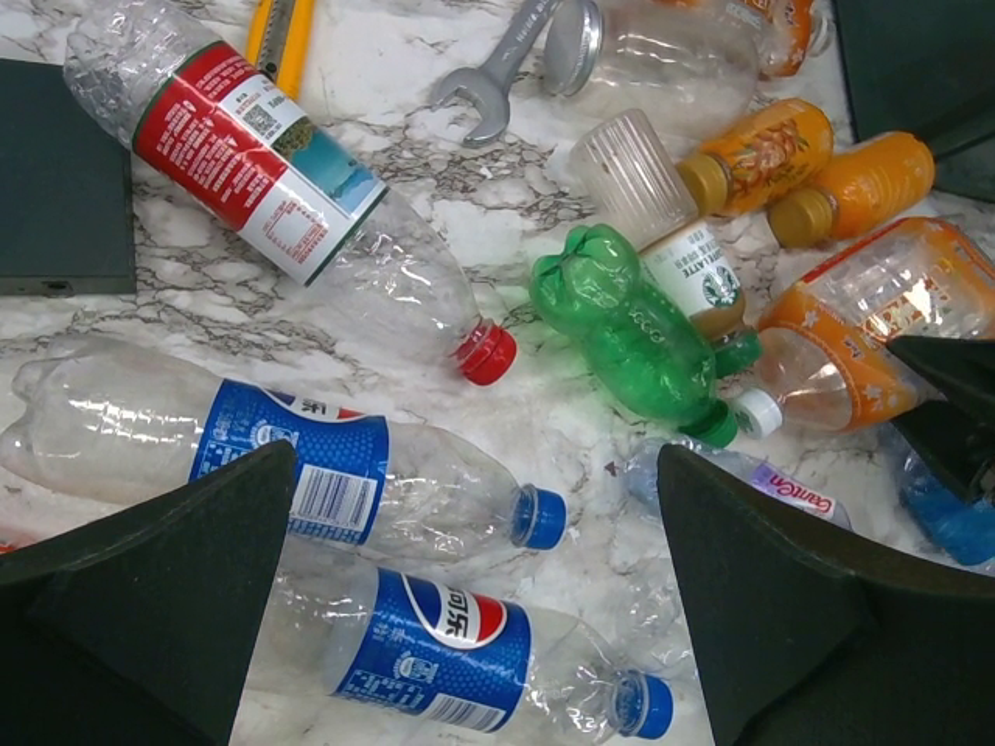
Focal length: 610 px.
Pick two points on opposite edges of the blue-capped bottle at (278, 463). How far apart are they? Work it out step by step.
Physical size ≈ 23.2 cm
Opposite edges: (22, 399), (562, 534)
Size in pixels = √((562 - 22)² + (534 - 399)²) = 557 px
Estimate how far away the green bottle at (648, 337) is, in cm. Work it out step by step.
Physical size ≈ 5.7 cm
Opposite edges: (601, 381), (678, 310)
Size in pixels = √((678 - 601)² + (381 - 310)²) = 105 px
Depth = focal length × physical size / size in pixels = 610 × 5.7 / 105 = 33.1 cm
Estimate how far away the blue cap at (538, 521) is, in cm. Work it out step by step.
Physical size ≈ 2.9 cm
Opposite edges: (534, 547), (545, 489)
Size in pixels = √((545 - 534)² + (547 - 489)²) = 59 px
Depth = focal length × physical size / size in pixels = 610 × 2.9 / 59 = 30.0 cm
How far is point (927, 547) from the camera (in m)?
0.46
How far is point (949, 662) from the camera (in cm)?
5.4
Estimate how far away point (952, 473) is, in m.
0.39
